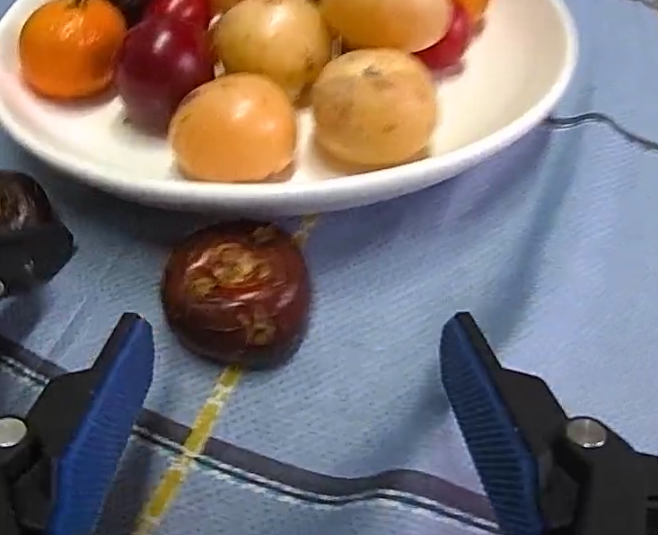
Relative to the camera, the point at (210, 459) sits at a depth of 13.7 cm.
In this photo, of the point at (418, 206) and the point at (180, 497), the more distant one is the point at (418, 206).
From the lens, the point at (381, 489) is about 12.8 cm away.
The distance between the lens and the point at (412, 382) is 15.0 cm.
Along the camera's viewing axis, the point at (515, 210) is 18.8 cm out.
The point at (469, 296) appears at a camera distance of 16.7 cm.
